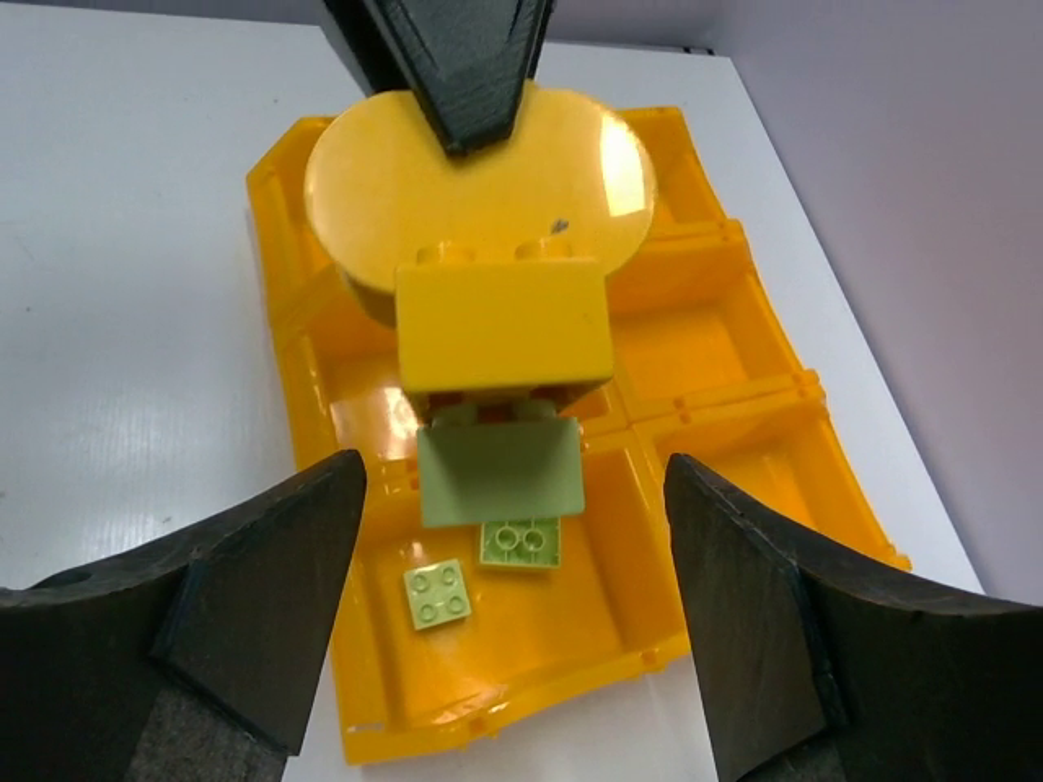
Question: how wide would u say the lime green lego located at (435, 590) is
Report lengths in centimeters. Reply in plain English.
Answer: The lime green lego located at (435, 590) measures 3.1 centimeters across.

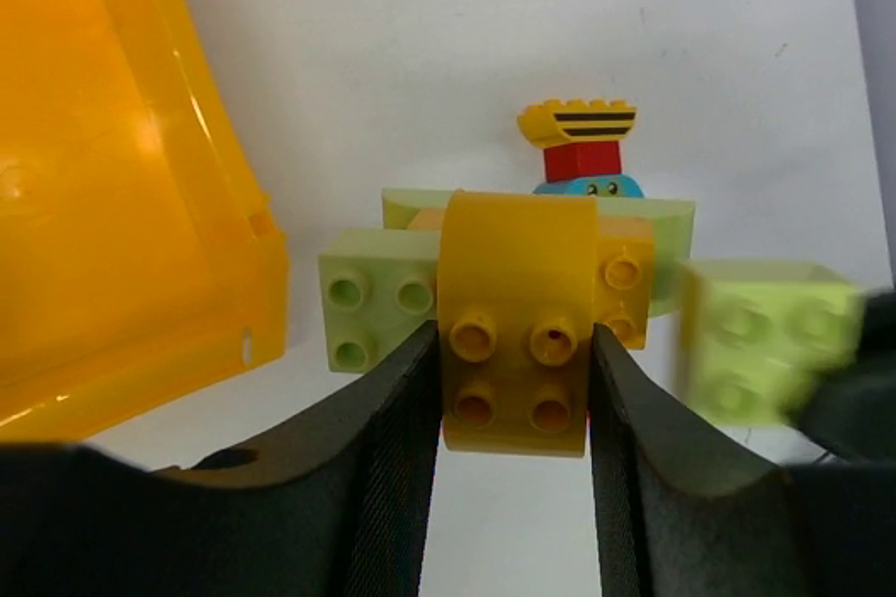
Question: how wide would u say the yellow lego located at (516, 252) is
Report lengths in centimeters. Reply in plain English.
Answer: The yellow lego located at (516, 252) measures 3.1 centimeters across.

